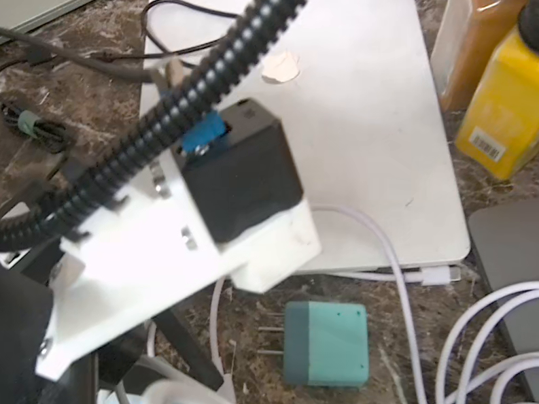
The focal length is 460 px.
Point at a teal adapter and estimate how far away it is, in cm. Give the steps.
Position in the image: (325, 329)
Edges: (284, 343), (368, 345)
Size in the image = sqrt((368 - 284)^2 + (345 - 343)^2) = 84 px
Physical size: about 4.5 cm
Depth = focal length * physical size / size in the image = 460 * 4.5 / 84 = 24.6 cm
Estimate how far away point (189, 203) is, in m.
0.121
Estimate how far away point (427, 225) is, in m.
0.281
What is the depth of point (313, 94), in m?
0.328
